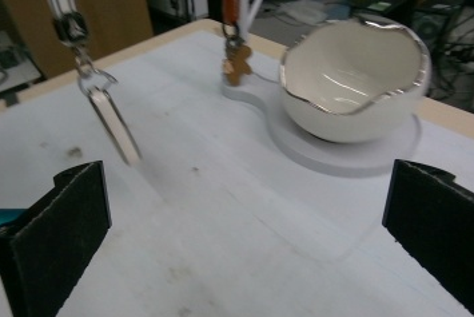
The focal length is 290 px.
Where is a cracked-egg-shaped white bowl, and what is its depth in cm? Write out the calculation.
Position in the image: (355, 70)
Endpoints: (355, 18), (355, 142)
Size in pixels = 142 - 18 = 124 px
True size ≈ 12.8 cm
Distance from the camera = focal length × true size / size in pixels = 290 × 12.8 / 124 = 29.9 cm
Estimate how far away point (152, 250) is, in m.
0.256
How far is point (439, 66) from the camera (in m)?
1.545
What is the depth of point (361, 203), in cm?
27.1
